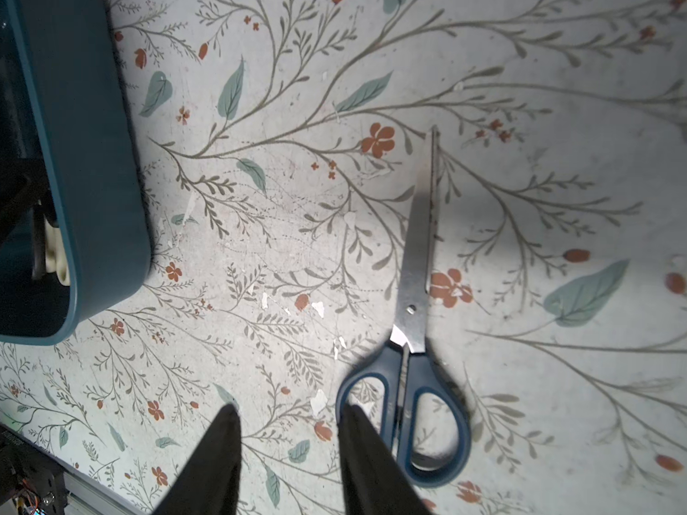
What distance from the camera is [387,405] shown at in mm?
173

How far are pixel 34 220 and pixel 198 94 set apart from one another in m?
0.158

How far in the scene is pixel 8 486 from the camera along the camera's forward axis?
12.60 inches

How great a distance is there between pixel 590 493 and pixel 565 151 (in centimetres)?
14.6

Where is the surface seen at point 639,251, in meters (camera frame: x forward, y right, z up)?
(0.142, 0.114, 0.003)

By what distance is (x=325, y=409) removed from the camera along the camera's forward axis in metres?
0.197

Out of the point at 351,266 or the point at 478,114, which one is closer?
the point at 478,114

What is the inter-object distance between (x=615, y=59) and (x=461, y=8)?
0.195ft

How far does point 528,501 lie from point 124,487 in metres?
0.342

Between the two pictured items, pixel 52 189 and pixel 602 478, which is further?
pixel 602 478

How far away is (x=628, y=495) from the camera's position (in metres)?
0.163

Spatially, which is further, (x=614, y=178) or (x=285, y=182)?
(x=285, y=182)

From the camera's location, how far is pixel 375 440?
0.261 feet

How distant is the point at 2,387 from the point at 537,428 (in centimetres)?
54.2

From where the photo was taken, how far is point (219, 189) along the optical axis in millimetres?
186

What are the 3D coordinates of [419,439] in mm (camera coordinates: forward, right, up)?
(184, 40, -94)

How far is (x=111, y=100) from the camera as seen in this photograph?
17.4 cm

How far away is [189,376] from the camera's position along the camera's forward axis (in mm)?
225

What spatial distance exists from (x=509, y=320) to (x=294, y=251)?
11.3cm

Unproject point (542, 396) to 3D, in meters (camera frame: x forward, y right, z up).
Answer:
(0.163, 0.090, -0.060)

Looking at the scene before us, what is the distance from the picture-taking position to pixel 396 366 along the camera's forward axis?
0.168 meters
